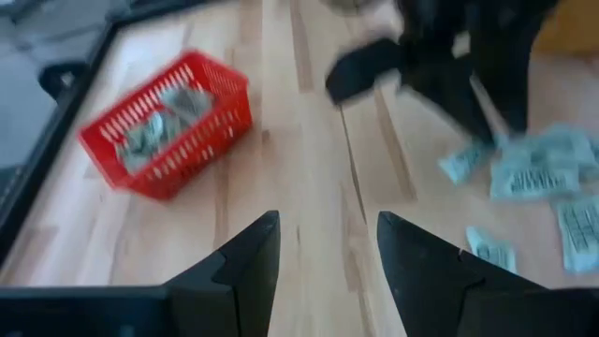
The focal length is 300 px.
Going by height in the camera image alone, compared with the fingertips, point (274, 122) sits higher.
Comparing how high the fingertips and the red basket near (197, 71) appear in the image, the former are lower.
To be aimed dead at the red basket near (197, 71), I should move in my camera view up.
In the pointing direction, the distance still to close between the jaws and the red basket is 10.6 inches.
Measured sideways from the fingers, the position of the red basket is 5.2 inches left.
